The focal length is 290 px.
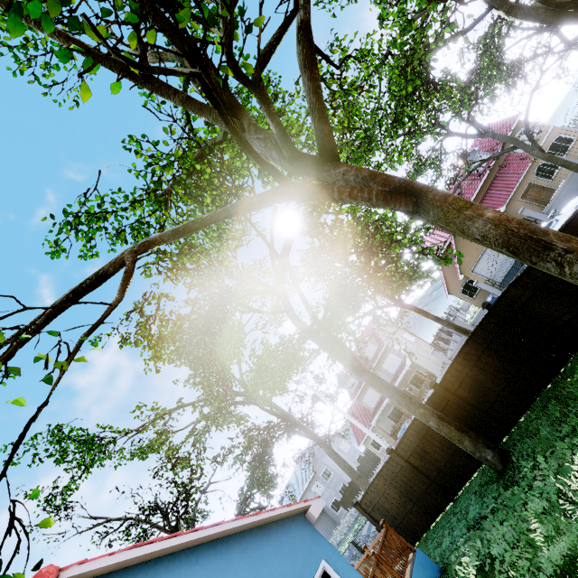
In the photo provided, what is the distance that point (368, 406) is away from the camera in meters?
33.3

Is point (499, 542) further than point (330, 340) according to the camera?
No

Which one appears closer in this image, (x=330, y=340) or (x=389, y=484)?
(x=330, y=340)

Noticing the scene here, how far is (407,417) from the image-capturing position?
29359mm

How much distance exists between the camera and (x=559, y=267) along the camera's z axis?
305cm

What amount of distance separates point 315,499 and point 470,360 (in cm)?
663

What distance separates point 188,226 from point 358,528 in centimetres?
3263

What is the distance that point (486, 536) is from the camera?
7223mm

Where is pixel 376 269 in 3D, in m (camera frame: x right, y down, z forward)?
(3.35, -0.75, 11.09)

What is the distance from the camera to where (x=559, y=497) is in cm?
560

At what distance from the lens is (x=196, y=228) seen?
14.3ft

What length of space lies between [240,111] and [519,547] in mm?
10107

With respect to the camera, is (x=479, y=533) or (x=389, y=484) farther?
(x=389, y=484)

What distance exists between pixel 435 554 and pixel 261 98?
13344 mm

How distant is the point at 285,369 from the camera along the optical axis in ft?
44.8

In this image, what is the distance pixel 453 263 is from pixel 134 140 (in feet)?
113

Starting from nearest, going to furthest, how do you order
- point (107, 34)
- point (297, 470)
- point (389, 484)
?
point (107, 34) < point (389, 484) < point (297, 470)

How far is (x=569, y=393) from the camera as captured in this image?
289 inches

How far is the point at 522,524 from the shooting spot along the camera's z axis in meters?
6.00

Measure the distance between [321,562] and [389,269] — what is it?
913 centimetres

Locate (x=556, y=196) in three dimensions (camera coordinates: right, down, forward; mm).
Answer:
(18430, -6371, 19891)

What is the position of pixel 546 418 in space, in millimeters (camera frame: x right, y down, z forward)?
(6880, 3458, 7711)

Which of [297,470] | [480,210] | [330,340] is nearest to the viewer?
[480,210]
